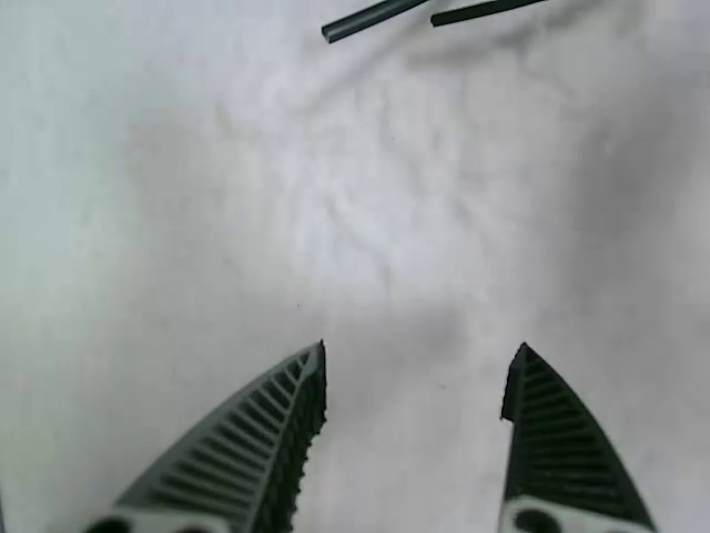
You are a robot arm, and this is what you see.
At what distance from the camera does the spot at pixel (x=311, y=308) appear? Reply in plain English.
From the lens, the spot at pixel (x=311, y=308) is about 15.3 cm away.
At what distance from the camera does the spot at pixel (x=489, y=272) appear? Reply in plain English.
From the lens, the spot at pixel (x=489, y=272) is about 14.3 cm away.
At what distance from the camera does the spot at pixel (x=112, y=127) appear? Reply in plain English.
From the lens, the spot at pixel (x=112, y=127) is about 17.3 cm away.
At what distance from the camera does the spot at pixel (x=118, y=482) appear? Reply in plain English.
From the lens, the spot at pixel (x=118, y=482) is about 16.3 cm away.
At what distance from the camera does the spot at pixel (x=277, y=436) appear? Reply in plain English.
From the lens, the spot at pixel (x=277, y=436) is about 9.2 cm away.
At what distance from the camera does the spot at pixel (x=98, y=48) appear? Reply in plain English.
From the lens, the spot at pixel (x=98, y=48) is about 17.7 cm away.
